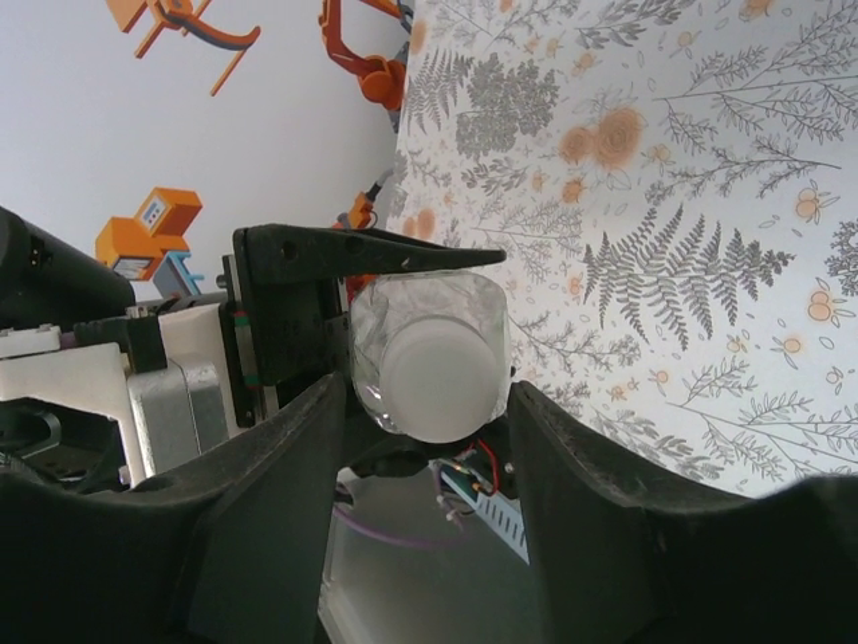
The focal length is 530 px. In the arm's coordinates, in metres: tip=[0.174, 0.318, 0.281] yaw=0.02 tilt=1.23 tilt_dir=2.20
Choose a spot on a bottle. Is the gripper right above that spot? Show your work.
Bottle: at (431, 332)
Spot straight below the gripper: (425, 387)
Error right in the picture ≈ 0.011 m
Error up in the picture ≈ 0.016 m
Picture right, in the arm's axes = (cos(yaw), sin(yaw)) = (cos(0.02), sin(0.02)) = (1.000, 0.020)
Picture up, in the arm's axes = (-sin(yaw), cos(yaw)) = (-0.020, 1.000)
Move = error right × picture right + error up × picture up = 0.011 × (1.000, 0.020) + 0.016 × (-0.020, 1.000) = (0.011, 0.016) m
Goal = tip + move = (0.174, 0.318) + (0.011, 0.016) = (0.185, 0.334) m
Length of the move = √(0.011² + 0.016²) = 0.019 m
Lined up (within 0.02 m)? 0.019 < 0.02, so yes
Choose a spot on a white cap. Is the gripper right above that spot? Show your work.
White cap: at (439, 385)
Spot straight below the gripper: (425, 387)
Error right in the picture ≈ 0.011 m
Error up in the picture ≈ 0.002 m
Picture right, in the arm's axes = (cos(yaw), sin(yaw)) = (cos(0.02), sin(0.02)) = (1.000, 0.020)
Picture up, in the arm's axes = (-sin(yaw), cos(yaw)) = (-0.020, 1.000)
Move = error right × picture right + error up × picture up = 0.011 × (1.000, 0.020) + 0.002 × (-0.020, 1.000) = (0.011, 0.002) m
Goal = tip + move = (0.174, 0.318) + (0.011, 0.002) = (0.185, 0.320) m
Length of the move = √(0.011² + 0.002²) = 0.011 m
Lined up (within 0.02 m)? 0.011 < 0.02, so yes
